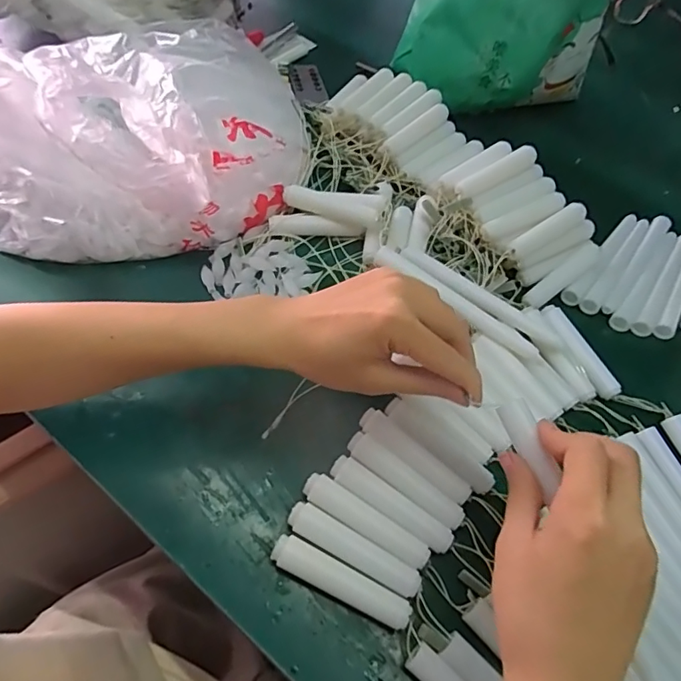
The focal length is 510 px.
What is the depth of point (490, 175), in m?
0.460
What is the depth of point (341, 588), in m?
0.303
